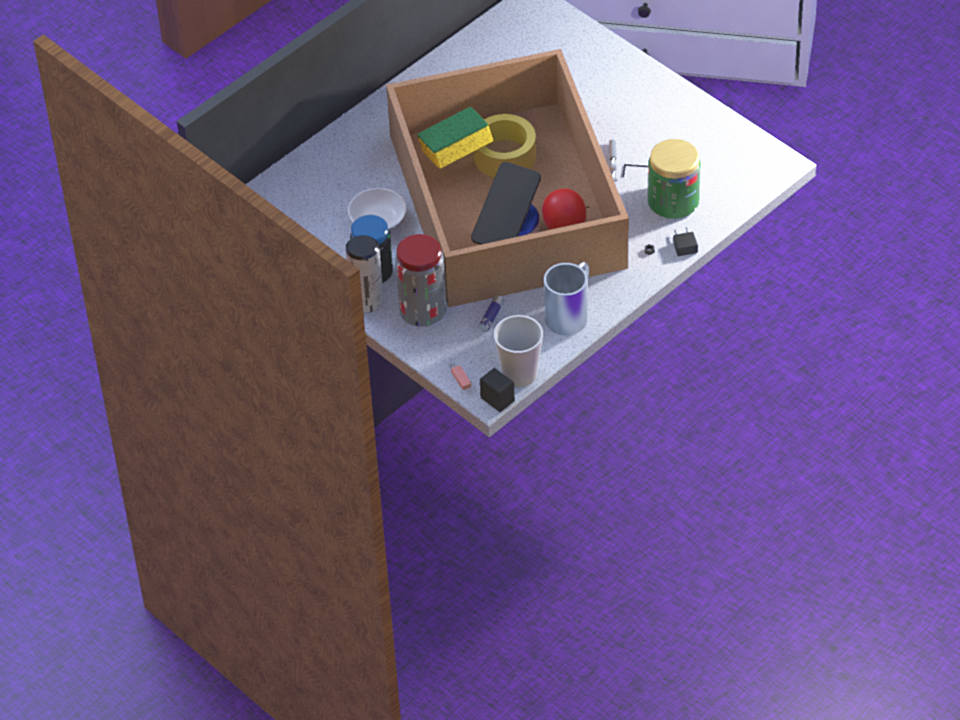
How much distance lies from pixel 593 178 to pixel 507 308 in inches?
11.17

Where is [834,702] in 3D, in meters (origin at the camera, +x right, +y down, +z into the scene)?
(0.627, 0.606, 5.478)

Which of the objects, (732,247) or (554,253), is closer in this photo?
(554,253)

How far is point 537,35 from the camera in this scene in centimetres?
535.2

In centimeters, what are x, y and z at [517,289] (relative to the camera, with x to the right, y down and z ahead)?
(6.0, -11.3, 496.5)

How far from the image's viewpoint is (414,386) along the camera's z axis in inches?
233.96

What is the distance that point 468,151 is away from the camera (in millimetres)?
5085

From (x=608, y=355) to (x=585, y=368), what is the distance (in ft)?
0.18

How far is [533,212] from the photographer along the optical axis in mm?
5031

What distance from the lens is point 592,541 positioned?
18.781 ft

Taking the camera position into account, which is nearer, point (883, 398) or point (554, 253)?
point (554, 253)

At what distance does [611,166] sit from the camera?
513.3 cm

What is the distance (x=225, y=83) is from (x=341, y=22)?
1.45 meters

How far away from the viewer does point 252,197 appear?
4.35 m

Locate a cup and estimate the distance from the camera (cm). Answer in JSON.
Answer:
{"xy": [519, 348], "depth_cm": 485.5}

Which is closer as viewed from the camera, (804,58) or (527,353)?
(527,353)

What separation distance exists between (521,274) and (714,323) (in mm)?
1186

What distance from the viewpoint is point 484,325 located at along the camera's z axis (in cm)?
490.7
